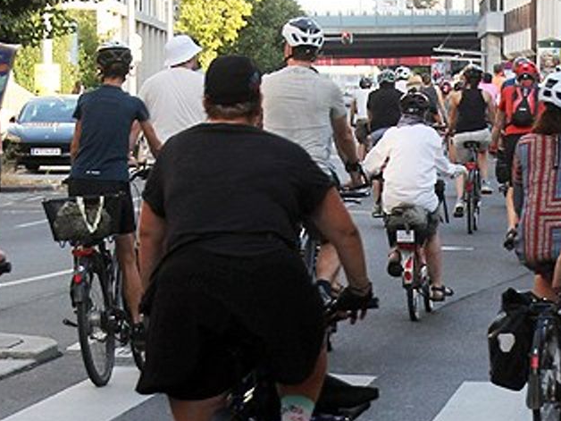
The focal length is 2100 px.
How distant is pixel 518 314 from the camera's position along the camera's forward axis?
9.18 m

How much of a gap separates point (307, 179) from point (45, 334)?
320 inches

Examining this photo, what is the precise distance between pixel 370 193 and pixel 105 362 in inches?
93.1

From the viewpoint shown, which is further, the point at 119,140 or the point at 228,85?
the point at 119,140

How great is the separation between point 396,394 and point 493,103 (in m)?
18.4

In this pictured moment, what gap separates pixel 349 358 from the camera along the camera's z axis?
13473mm

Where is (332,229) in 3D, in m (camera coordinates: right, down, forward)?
(0.17, 0.06, 6.73)

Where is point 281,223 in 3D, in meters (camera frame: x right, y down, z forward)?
(0.00, 0.04, 6.36)

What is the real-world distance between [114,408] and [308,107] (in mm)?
3030

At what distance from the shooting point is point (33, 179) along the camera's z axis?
1454 inches

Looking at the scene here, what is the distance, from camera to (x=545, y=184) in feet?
32.4

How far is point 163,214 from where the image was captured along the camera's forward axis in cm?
664

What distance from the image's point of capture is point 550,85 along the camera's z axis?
9954mm

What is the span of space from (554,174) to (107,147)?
337cm

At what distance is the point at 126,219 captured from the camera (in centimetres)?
1241

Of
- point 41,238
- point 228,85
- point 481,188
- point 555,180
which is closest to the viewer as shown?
point 228,85

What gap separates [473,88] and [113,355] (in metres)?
14.0

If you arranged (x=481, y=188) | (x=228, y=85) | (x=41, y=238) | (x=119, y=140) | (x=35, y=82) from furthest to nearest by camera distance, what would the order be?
(x=35, y=82) → (x=481, y=188) → (x=41, y=238) → (x=119, y=140) → (x=228, y=85)

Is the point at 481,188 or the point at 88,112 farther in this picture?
the point at 481,188

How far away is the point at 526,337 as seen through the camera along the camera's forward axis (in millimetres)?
9173

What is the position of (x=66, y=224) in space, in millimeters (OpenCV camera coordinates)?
(-1198, 80, 11768)

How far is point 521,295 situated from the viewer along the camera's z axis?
30.6ft
